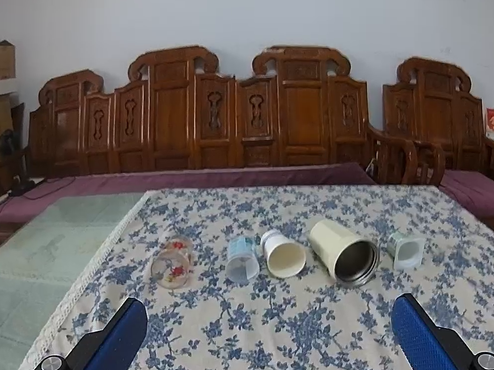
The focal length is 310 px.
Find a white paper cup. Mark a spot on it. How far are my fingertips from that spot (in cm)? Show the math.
Where the fingertips would meet: at (269, 292), depth ≈ 13.1 cm
White paper cup: at (285, 257), depth ≈ 53.5 cm
Ahead = object depth - fingertip depth = 53.5 - 13.1 = 40.4 cm
Right of the fingertips ≈ 2.8 cm
Down from the fingertips ≈ 4.4 cm
Distance = sqrt(ahead^2 + right^2 + down^2) = sqrt(40.4^2 + 2.8^2 + 4.4^2) = 40.7 cm
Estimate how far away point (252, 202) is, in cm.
85.1
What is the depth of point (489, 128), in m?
1.515
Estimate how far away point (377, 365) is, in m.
0.349
